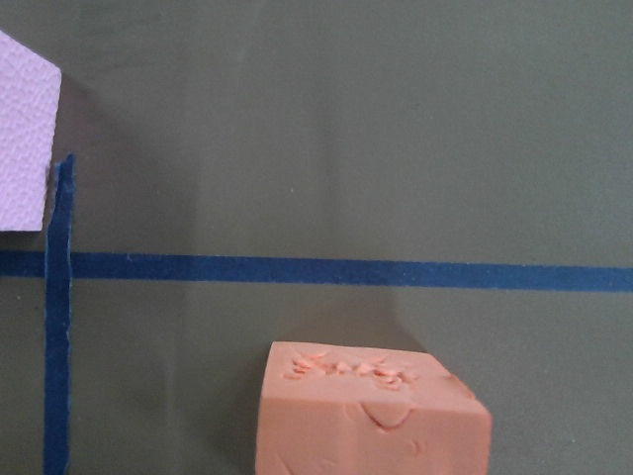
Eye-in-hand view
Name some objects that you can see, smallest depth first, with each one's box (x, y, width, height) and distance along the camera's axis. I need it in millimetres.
1. orange foam block: [256, 342, 236, 133]; 118 mm
2. purple foam block: [0, 31, 61, 200]; 152 mm

